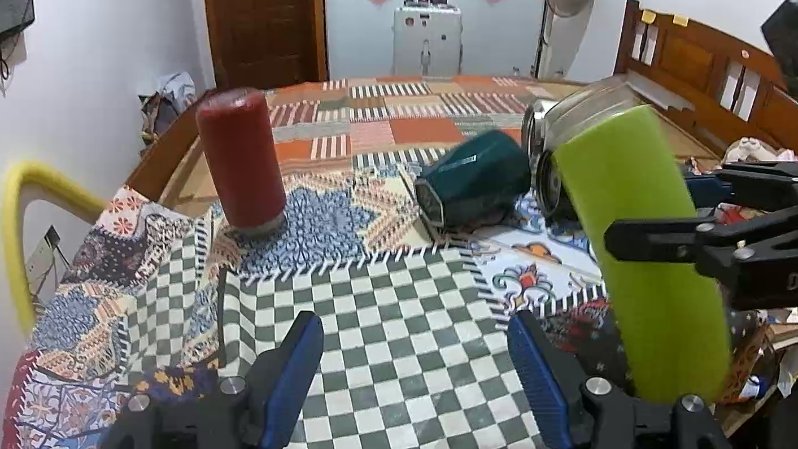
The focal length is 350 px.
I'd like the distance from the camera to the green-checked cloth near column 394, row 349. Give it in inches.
About 8.1 in.
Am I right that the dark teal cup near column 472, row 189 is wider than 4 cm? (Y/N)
Y.
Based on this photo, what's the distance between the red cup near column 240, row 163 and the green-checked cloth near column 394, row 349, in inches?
About 6.9 in.
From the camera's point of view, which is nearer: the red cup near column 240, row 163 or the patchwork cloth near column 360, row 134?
The red cup.
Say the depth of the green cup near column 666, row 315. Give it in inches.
About 4.9 in.
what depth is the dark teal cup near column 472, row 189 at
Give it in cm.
About 27.0 cm.
